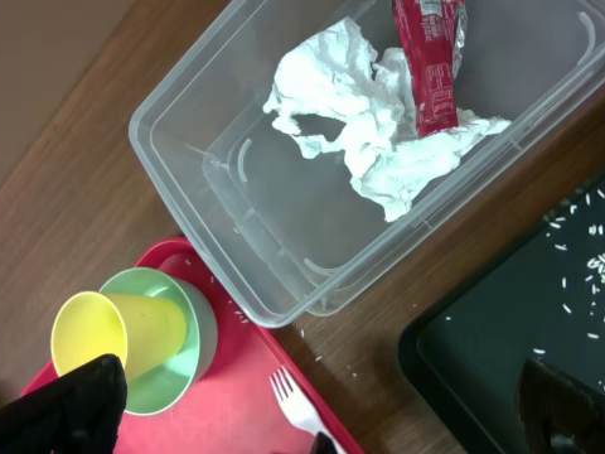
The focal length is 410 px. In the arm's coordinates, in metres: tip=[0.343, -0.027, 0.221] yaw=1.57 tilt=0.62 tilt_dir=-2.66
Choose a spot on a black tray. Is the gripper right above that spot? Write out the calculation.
Black tray: pixel (468, 342)
Where the gripper would land: (416, 304)
Error right in the picture ≈ 0.037 m
Error up in the picture ≈ -0.026 m
Picture right, in the arm's axes = (cos(yaw), sin(yaw)) = (cos(1.57), sin(1.57)) = (0.001, 1.000)
Picture up, in the arm's axes = (-sin(yaw), cos(yaw)) = (-1.000, 0.001)
Move = error right * picture right + error up * picture up = 0.037 * (0.001, 1.000) + (-0.026) * (-1.000, 0.001) = (0.026, 0.037) m
Goal = tip + move = (0.343, -0.027) + (0.026, 0.037) = (0.369, 0.010) m
Distance to move = sqrt(0.026^2 + 0.037^2) = 0.045 m
Lined up (within 0.02 m)? 0.045 >= 0.02, so no
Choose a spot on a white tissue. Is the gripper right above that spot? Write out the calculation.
White tissue: pixel (325, 86)
Where the gripper would land: (416, 304)
Error right in the picture ≈ -0.053 m
Error up in the picture ≈ 0.153 m
Picture right, in the arm's axes = (cos(yaw), sin(yaw)) = (cos(1.57), sin(1.57)) = (0.001, 1.000)
Picture up, in the arm's axes = (-sin(yaw), cos(yaw)) = (-1.000, 0.001)
Move = error right * picture right + error up * picture up = -0.053 * (0.001, 1.000) + 0.153 * (-1.000, 0.001) = (-0.153, -0.053) m
Goal = tip + move = (0.343, -0.027) + (-0.153, -0.053) = (0.190, -0.080) m
Distance to move = sqrt((-0.153)^2 + (-0.053)^2) = 0.162 m
Lined up (within 0.02 m)? 0.162 >= 0.02, so no
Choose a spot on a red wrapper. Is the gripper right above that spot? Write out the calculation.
Red wrapper: pixel (440, 119)
Where the gripper would land: (416, 304)
Error right in the picture ≈ 0.023 m
Error up in the picture ≈ 0.128 m
Picture right, in the arm's axes = (cos(yaw), sin(yaw)) = (cos(1.57), sin(1.57)) = (0.001, 1.000)
Picture up, in the arm's axes = (-sin(yaw), cos(yaw)) = (-1.000, 0.001)
Move = error right * picture right + error up * picture up = 0.023 * (0.001, 1.000) + 0.128 * (-1.000, 0.001) = (-0.128, 0.023) m
Goal = tip + move = (0.343, -0.027) + (-0.128, 0.023) = (0.215, -0.004) m
Distance to move = sqrt((-0.128)^2 + 0.023^2) = 0.130 m
Lined up (within 0.02 m)? 0.130 >= 0.02, so no
